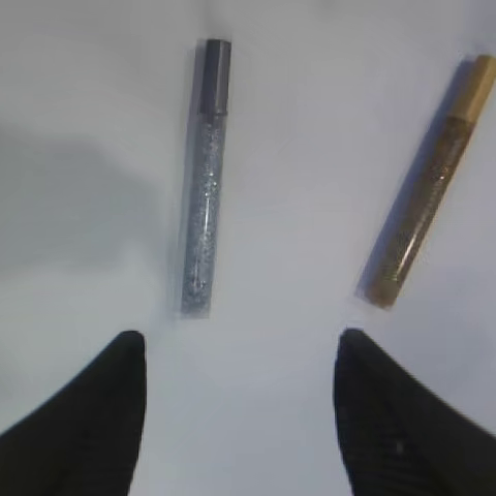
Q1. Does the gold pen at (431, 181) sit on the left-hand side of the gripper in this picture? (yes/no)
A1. No

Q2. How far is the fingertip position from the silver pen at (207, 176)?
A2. 12.6 centimeters

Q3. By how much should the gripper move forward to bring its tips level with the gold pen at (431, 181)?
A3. 13.2 centimeters

